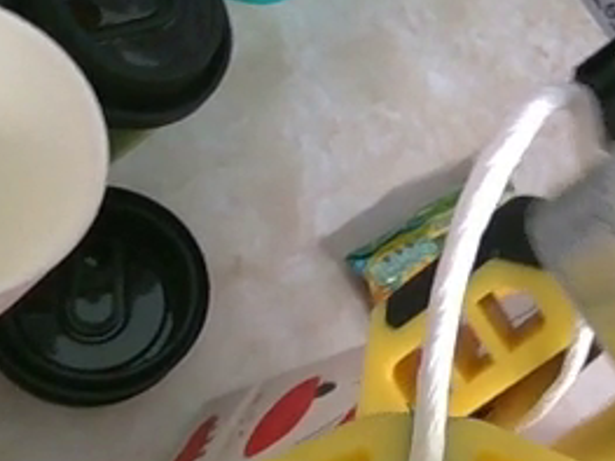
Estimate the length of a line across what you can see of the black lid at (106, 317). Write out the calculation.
Actual size ≈ 8.7 cm
Edge pixels: (37, 394), (186, 229)
Size in the image = √((186 - 37)² + (394 - 229)²) = 222 px
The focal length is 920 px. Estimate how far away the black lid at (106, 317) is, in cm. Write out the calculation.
Depth = focal length × actual size / size in the image = 920 × 8.7 / 222 = 36.1 cm
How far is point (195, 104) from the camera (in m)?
0.339
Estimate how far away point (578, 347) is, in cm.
15.6
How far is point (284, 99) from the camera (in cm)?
51.0
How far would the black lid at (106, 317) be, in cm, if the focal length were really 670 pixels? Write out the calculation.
Depth = focal length × actual size / size in the image = 670 × 8.7 / 222 = 26.3 cm
